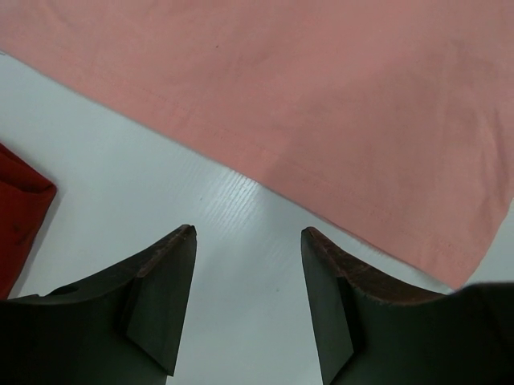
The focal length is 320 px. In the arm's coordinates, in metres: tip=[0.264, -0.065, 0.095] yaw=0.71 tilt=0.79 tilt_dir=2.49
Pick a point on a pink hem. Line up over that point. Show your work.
Pink hem: pixel (301, 197)
Spot straight below the gripper: (274, 205)
Offset right in the image: about 0.019 m
Offset up in the image: about 0.006 m
Image right, in the arm's axes = (cos(yaw), sin(yaw)) = (cos(0.71), sin(0.71)) = (0.758, 0.652)
Image up, in the arm's axes = (-sin(yaw), cos(yaw)) = (-0.652, 0.758)
Move = offset right * image right + offset up * image up = 0.019 * (0.758, 0.652) + 0.006 * (-0.652, 0.758) = (0.010, 0.017) m
New position = tip + move = (0.264, -0.065) + (0.010, 0.017) = (0.274, -0.048) m
Length of the move = sqrt(0.010^2 + 0.017^2) = 0.01972 m
Lined up before moving (within 0.02 m)? 0.01972 < 0.02, so yes
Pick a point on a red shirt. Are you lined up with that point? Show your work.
Red shirt: pixel (16, 217)
Spot straight below the gripper: (274, 205)
Offset right in the image: about -0.191 m
Offset up in the image: about -0.009 m
Image right, in the arm's axes = (cos(yaw), sin(yaw)) = (cos(0.71), sin(0.71)) = (0.758, 0.652)
Image up, in the arm's axes = (-sin(yaw), cos(yaw)) = (-0.652, 0.758)
Move = offset right * image right + offset up * image up = -0.191 * (0.758, 0.652) + (-0.009) * (-0.652, 0.758) = (-0.139, -0.131) m
New position = tip + move = (0.264, -0.065) + (-0.139, -0.131) = (0.125, -0.196) m
Length of the move = sqrt((-0.139)^2 + (-0.131)^2) = 0.191 m
Lined up (within 0.02 m)? 0.191 >= 0.02, so no
